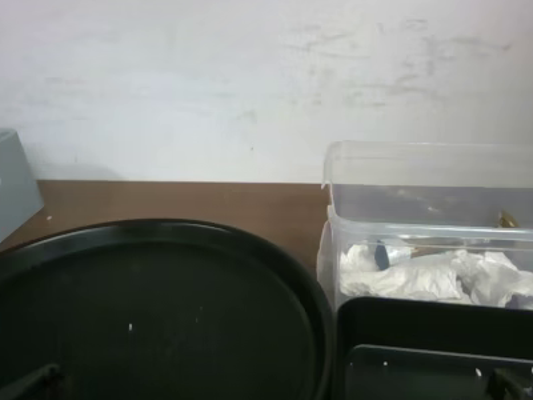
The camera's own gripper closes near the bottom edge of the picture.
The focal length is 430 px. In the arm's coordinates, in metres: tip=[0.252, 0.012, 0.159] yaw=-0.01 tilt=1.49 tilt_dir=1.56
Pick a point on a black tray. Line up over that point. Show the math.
Black tray: pixel (176, 314)
Where the gripper would land: below the picture
Error right in the picture ≈ -0.087 m
Error up in the picture ≈ 0.224 m
Picture right, in the arm's axes = (cos(yaw), sin(yaw)) = (cos(-0.01), sin(-0.01)) = (1.000, -0.010)
Picture up, in the arm's axes = (-sin(yaw), cos(yaw)) = (0.010, 1.000)
Move = error right × picture right + error up × picture up = -0.087 × (1.000, -0.010) + 0.224 × (0.010, 1.000) = (-0.085, 0.225) m
New position = tip + move = (0.252, 0.012) + (-0.085, 0.225) = (0.167, 0.237) m
Length of the move = √((-0.085)² + 0.225²) = 0.241 m
Lined up before moving (within 0.02 m)? 0.241 ≥ 0.02, so no
